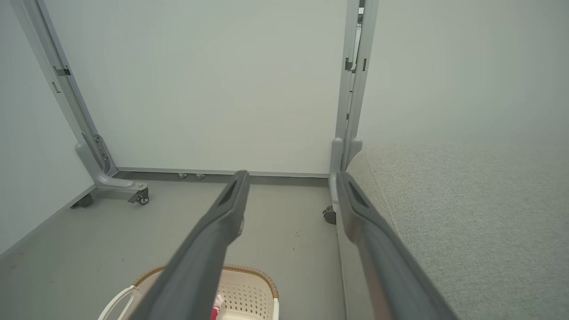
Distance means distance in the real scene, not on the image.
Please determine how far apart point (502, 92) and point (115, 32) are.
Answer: roughly 124.9 cm
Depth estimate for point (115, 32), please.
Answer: roughly 67.9 cm
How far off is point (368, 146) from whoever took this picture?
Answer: roughly 79.6 cm
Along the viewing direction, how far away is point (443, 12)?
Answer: roughly 58.0 cm
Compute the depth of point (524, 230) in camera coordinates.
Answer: roughly 25.3 cm
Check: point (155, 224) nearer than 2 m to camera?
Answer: yes
